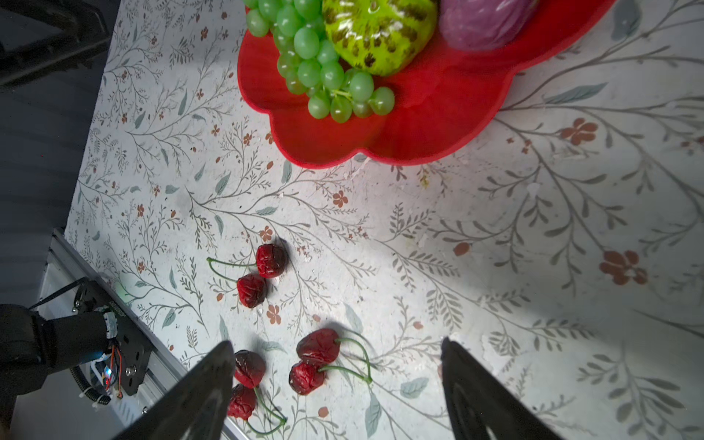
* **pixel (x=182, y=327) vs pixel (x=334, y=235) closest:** pixel (x=334, y=235)
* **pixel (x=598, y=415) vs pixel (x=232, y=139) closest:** pixel (x=598, y=415)
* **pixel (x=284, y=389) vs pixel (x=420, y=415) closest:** pixel (x=420, y=415)
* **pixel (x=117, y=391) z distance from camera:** 0.329 metres
